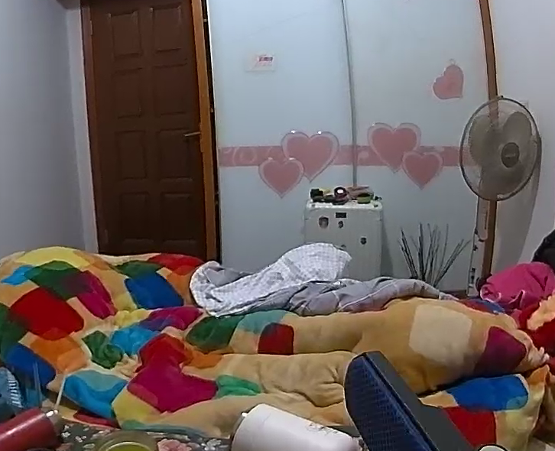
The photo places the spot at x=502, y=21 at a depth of 6.7 ft.
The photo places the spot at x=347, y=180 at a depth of 7.8 ft.
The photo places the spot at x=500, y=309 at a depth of 3.4 ft.
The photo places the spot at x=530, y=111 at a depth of 6.3 ft.
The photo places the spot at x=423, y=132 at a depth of 7.6 ft.
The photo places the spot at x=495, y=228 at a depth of 7.8 ft.
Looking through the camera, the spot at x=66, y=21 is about 9.1 ft away.
